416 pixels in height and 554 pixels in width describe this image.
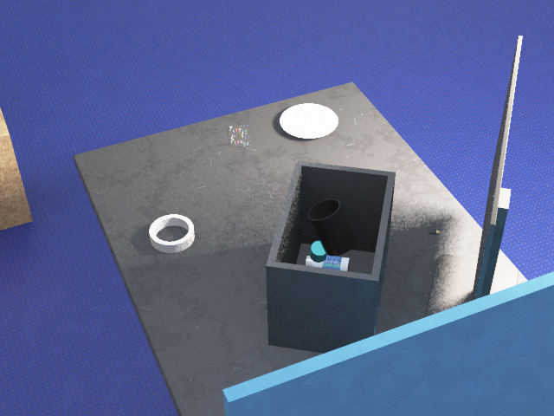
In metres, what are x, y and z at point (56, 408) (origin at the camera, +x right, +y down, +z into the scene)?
(-0.616, 0.560, 2.472)

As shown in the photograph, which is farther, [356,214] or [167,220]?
[167,220]

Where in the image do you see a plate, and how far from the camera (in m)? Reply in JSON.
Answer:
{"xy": [309, 120], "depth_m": 2.244}

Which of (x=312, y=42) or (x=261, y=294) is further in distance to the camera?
(x=312, y=42)

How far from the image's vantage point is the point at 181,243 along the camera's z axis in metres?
1.90

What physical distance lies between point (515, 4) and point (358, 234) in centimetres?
261.2

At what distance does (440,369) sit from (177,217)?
89.6 cm

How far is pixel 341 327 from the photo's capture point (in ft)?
5.37

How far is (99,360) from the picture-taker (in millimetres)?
2597

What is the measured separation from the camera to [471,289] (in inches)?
70.98

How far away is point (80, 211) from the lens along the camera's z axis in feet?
10.10

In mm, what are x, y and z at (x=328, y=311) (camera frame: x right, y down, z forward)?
(94, 189, 1615)

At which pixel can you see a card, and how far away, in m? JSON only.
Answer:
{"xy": [239, 135], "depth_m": 2.208}

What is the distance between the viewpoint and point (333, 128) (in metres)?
2.20

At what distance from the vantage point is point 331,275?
154.9 cm

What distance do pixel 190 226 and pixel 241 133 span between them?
378 millimetres

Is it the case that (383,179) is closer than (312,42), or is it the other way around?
(383,179)

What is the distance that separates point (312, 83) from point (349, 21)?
0.53 metres

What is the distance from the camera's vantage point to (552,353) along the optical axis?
4.275 feet
